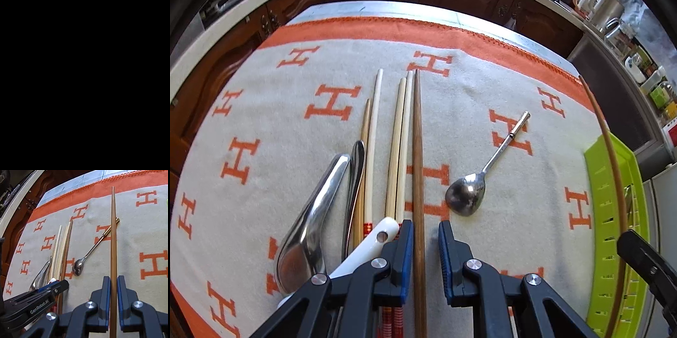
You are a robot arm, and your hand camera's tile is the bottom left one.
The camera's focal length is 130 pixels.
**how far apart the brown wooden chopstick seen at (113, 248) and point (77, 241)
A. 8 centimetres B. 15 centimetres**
B

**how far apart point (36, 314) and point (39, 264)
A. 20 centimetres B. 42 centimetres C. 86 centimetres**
A

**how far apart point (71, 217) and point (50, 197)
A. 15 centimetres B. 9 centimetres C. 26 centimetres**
C

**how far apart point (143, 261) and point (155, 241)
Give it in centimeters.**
4 centimetres.

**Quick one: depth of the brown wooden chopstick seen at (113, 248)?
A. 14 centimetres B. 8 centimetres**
A

